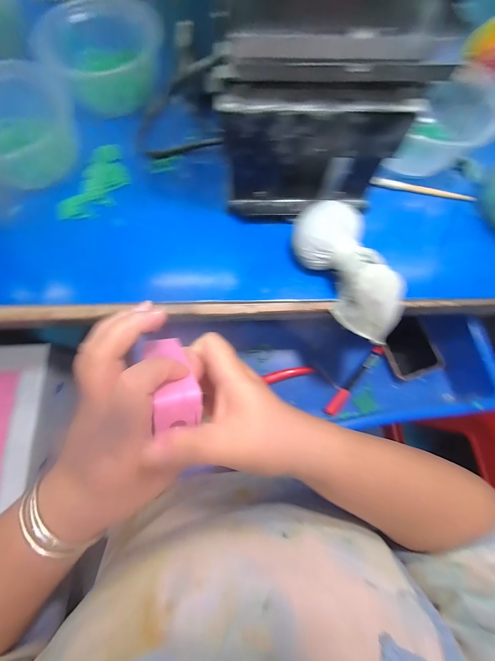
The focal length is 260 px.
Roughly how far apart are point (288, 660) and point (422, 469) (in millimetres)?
164

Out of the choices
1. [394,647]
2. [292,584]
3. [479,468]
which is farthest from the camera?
[479,468]

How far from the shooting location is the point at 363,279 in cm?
23.1

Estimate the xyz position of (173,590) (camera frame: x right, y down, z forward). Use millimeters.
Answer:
(-50, 176, 173)

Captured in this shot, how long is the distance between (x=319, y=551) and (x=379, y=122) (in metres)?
0.333

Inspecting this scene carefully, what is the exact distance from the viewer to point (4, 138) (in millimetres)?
300

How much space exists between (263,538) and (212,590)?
48 millimetres

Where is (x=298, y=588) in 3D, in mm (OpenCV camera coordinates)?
(34, 171, 169)

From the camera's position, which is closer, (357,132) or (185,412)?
(185,412)

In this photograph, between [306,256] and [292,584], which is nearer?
[292,584]

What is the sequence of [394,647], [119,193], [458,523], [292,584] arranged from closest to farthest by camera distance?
1. [394,647]
2. [292,584]
3. [458,523]
4. [119,193]

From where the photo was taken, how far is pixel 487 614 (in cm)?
15.8

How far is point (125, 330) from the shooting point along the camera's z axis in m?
0.145

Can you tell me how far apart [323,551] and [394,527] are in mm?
69

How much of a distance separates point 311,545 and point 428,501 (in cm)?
10.4

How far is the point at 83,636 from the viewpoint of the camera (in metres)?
0.159

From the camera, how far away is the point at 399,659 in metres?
0.136

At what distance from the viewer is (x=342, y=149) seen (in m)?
0.225

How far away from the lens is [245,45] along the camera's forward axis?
0.157m

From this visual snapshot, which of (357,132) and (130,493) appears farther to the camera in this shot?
(357,132)

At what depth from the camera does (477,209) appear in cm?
29.5

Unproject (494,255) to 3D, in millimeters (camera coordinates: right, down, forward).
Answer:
(285, -87, 294)

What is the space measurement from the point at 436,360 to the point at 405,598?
0.305 metres
